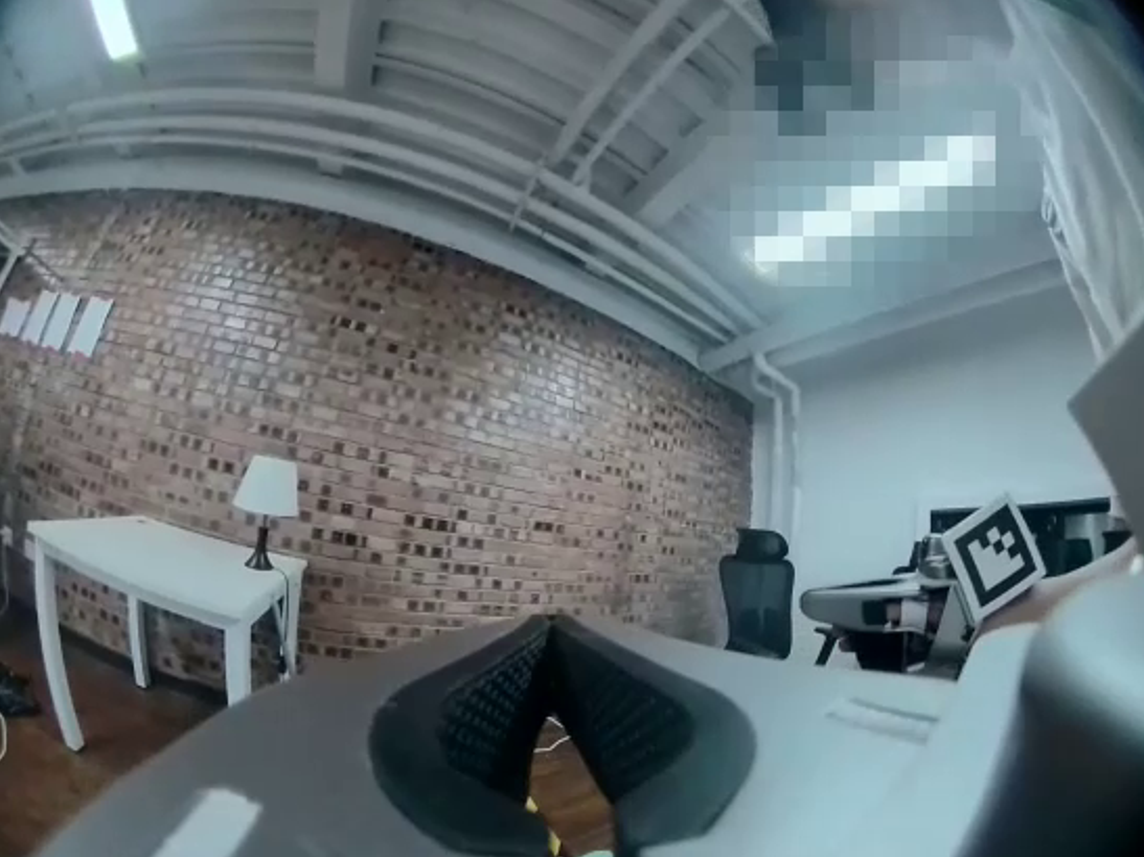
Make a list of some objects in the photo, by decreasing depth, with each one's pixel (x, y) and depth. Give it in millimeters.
- black office chair: [758, 580]; 1407 mm
- white table lamp: [268, 488]; 786 mm

